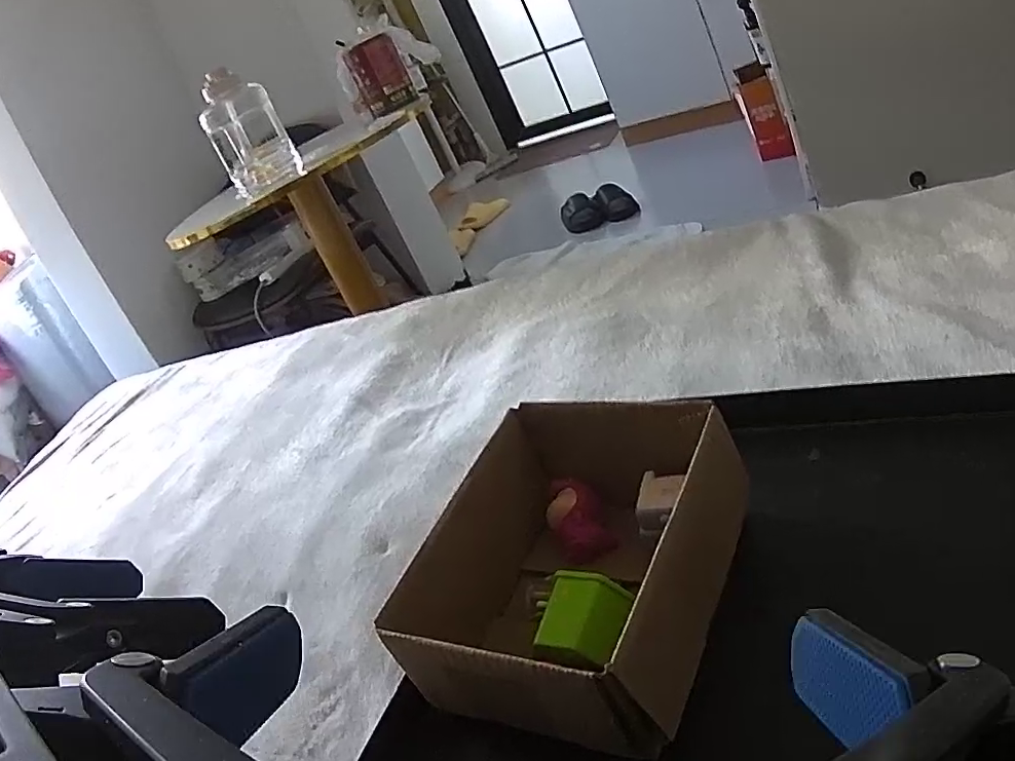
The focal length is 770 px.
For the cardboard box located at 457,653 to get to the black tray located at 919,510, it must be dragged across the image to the right.
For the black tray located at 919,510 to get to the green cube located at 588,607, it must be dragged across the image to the left.
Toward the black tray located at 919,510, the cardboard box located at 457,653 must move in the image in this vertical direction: up.
